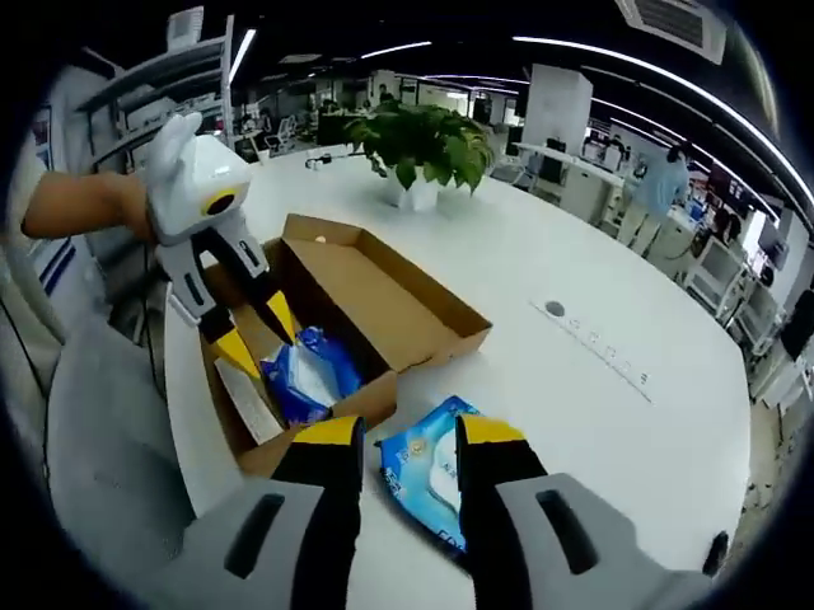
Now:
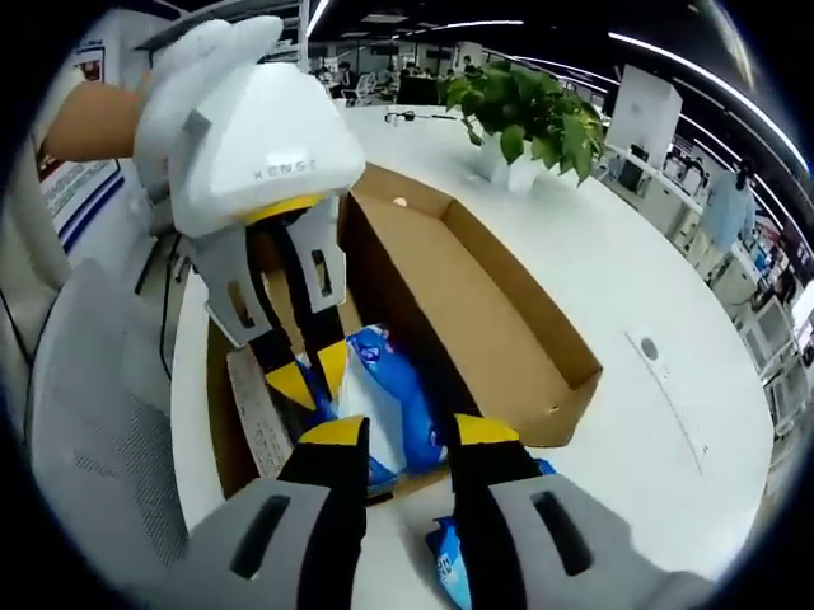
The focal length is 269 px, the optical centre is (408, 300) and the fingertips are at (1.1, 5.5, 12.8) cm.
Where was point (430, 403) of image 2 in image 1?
[355, 366]
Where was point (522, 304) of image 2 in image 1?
[420, 294]
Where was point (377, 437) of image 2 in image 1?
[322, 394]
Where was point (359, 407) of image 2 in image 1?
[307, 377]
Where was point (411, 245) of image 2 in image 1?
[330, 269]
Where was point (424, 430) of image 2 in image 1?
[353, 383]
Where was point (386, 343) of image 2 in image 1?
[322, 336]
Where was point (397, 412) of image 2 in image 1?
[334, 375]
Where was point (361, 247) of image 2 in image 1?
[295, 278]
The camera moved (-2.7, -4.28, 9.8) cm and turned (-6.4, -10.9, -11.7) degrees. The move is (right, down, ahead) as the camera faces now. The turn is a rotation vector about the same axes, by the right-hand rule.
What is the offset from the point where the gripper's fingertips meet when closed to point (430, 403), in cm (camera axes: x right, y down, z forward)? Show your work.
Match in image 1: (355, 366)
Lens distortion: small
Corrected for the turn = (355, 366) rotated by (6.4, 10.9, 11.7) degrees = (398, 327)
Disparity in y = 327 − 403 = -76 px
Pixels from centre = 327 − 300 = 27 px
Depth = (focal length × move down − pixels from centre × move ahead) / disparity = (269 × (-4.28) − 27 × 9.8) / (-76) = (-1151.32 − 264.6) / (-76) = -1415.92 / (-76) = 18.6 cm
Right of the camera ≈ 1.6 cm
Down from the camera ≈ 7.6 cm
From the fingertips = (right, down, depth) − fingertips = (1.6, 7.6, 18.6) − (1.1, 5.5, 12.8) = (0.5, 2.1, 5.8) cm
If I closed now, would that point be between the fingertips? no
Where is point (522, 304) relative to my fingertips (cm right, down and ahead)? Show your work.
Match in image 1: (420, 294)
Lens distortion: too large to triangulate
Estimated depth ≈ 27.6 cm
Right of the camera ≈ 12.4 cm
Down from the camera ≈ 0.4 cm
From the fingertips = (right, down, depth) − fingertips = (12.4, 0.4, 27.6) − (1.1, 5.5, 12.8) = (11.3, -5.1, 14.8) cm
If I closed now, would that point be between the fingertips? no
